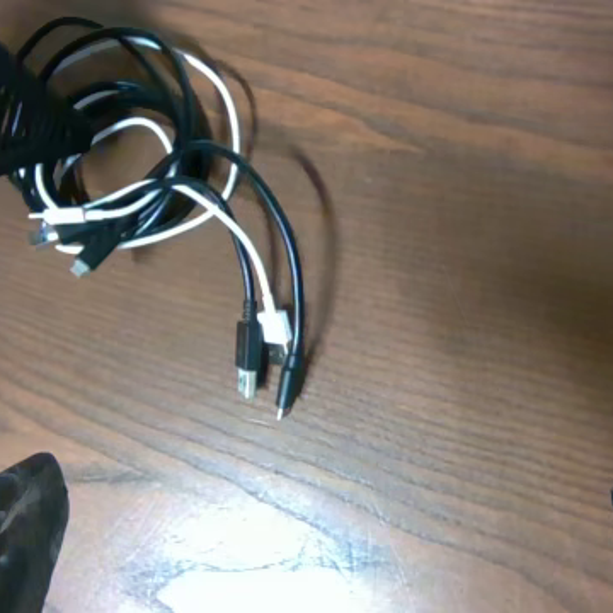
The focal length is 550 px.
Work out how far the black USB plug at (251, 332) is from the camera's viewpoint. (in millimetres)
About 244 millimeters.
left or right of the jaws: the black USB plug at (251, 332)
Left.
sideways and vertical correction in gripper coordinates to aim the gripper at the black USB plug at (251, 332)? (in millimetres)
Left: 36 millimeters; down: 42 millimeters.
